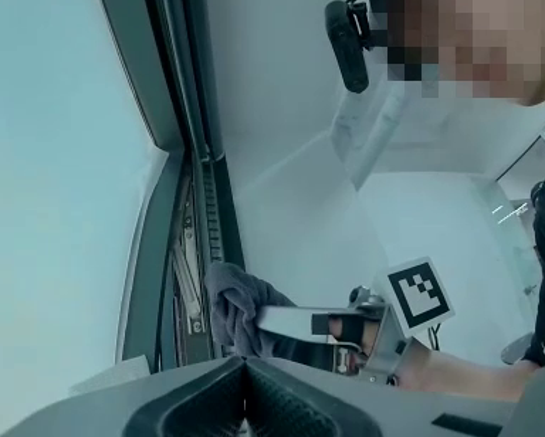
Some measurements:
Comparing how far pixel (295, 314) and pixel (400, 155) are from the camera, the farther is pixel (400, 155).
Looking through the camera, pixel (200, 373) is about 73 mm away.
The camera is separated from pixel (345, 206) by 413 mm.
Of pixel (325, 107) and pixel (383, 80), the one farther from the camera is pixel (383, 80).
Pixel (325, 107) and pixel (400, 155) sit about 2326 mm from each other.
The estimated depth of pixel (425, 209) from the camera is 1890 mm.
